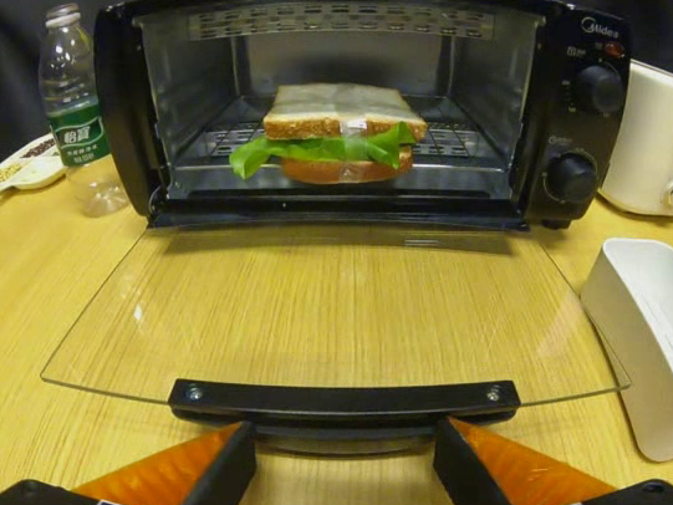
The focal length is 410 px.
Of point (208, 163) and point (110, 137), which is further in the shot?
point (208, 163)

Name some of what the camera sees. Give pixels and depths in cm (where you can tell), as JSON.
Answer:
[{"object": "white toaster", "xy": [663, 153], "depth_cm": 23.4}, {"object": "water bottle", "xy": [76, 110]}, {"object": "electric oven", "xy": [358, 102], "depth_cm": 24.0}]

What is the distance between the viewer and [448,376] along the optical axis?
0.583 feet

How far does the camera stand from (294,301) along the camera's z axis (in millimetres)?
225

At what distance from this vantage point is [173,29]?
21.6 cm

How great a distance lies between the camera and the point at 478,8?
17.2cm

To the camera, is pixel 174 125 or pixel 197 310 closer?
pixel 197 310

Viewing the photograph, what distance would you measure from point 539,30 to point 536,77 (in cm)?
3.4

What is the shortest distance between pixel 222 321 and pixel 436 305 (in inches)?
4.77

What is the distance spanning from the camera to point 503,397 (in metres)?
0.137

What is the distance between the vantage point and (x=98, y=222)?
30.9cm

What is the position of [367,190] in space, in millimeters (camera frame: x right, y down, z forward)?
(19, -44, 246)

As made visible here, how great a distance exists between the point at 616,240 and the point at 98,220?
0.394 m

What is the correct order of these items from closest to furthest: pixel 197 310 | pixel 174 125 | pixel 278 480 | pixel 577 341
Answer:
pixel 278 480 → pixel 577 341 → pixel 197 310 → pixel 174 125

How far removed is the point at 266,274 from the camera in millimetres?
247

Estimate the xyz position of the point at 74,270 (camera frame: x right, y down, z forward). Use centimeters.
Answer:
(-19.9, 1.4, 25.3)

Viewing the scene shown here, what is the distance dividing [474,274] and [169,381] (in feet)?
0.625

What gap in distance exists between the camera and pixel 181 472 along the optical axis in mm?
96
